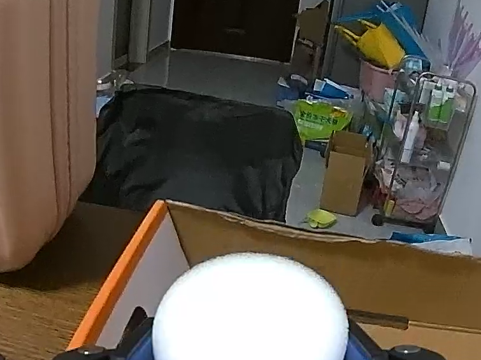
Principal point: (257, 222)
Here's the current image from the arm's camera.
Query: Give three numbers, x, y, z, in cm: the position of the white foam sponge relative to the camera, with axes x right, y down, z forward.
Result: 0.0, 3.1, 12.3
